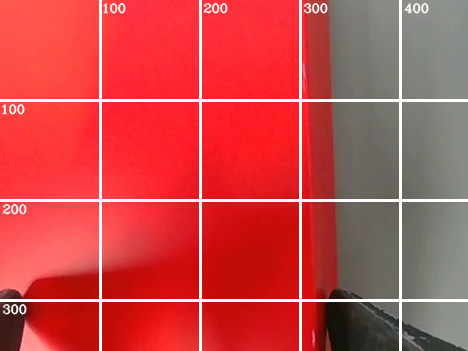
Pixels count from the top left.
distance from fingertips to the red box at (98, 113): 5.8 cm.
